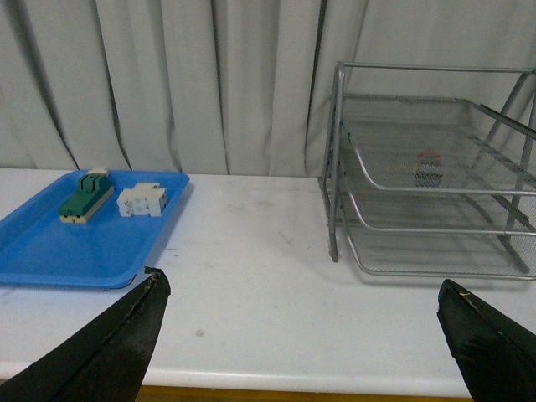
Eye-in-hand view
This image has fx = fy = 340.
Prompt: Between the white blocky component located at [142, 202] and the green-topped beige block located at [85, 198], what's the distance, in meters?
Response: I get 0.109 meters.

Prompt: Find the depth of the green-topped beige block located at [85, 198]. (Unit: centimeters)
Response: Approximately 59.5 centimeters.

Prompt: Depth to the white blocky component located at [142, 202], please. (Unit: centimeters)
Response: Approximately 58.6 centimeters.

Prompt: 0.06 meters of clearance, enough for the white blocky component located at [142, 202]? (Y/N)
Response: N.

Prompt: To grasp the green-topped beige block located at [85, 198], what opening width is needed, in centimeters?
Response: Maybe 5.6 centimeters.

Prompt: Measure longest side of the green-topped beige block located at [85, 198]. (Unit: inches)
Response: Roughly 4.8 inches.

